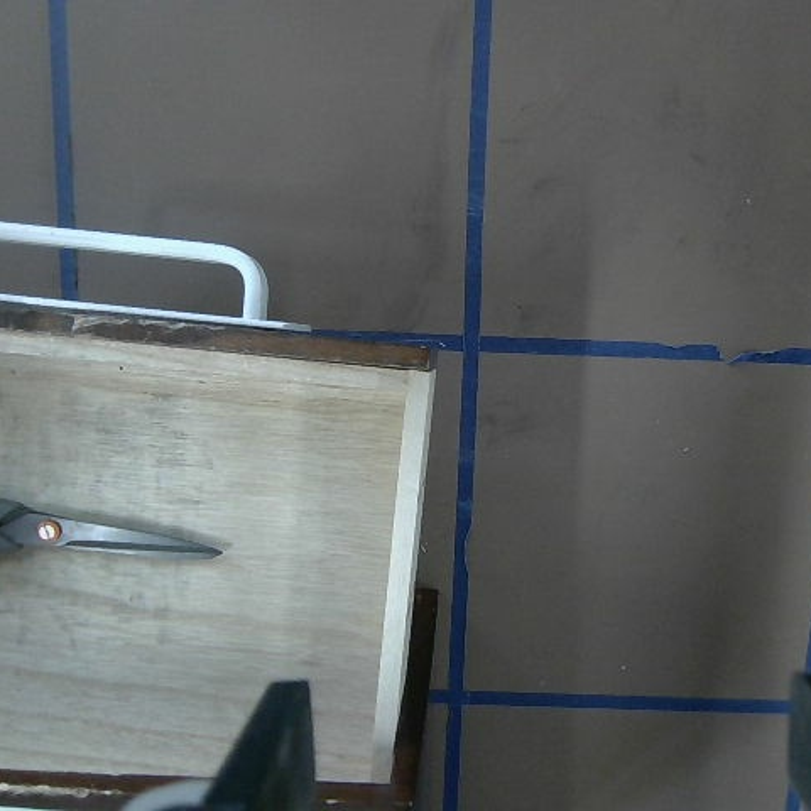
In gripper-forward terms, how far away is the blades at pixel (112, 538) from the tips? 20.9 cm
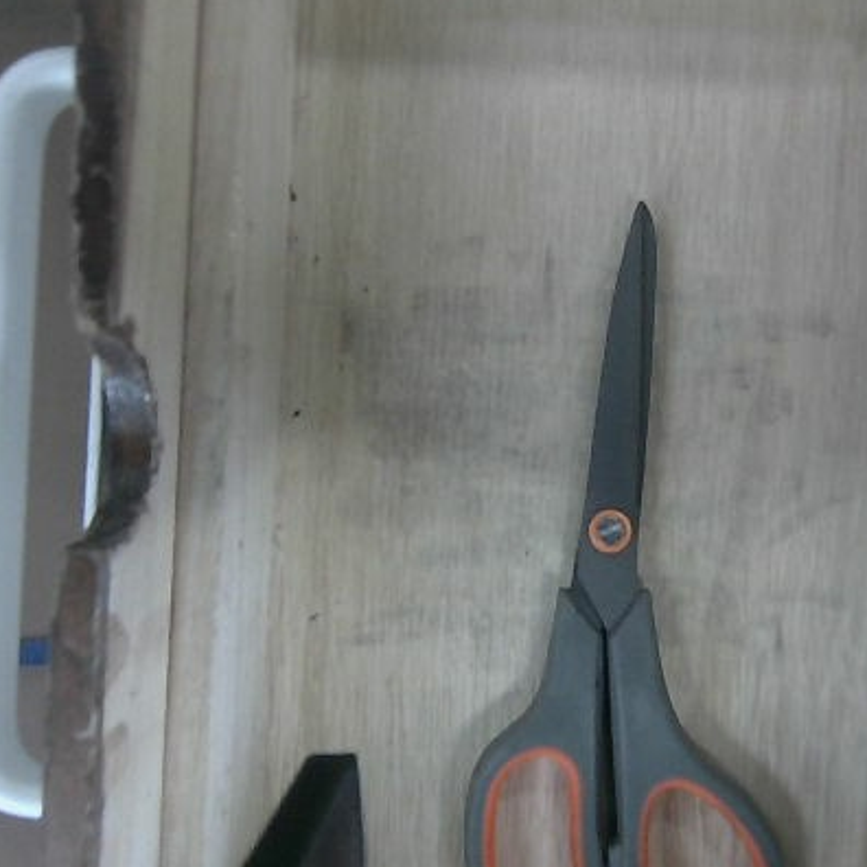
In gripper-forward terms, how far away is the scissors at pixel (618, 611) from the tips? 8.0 cm
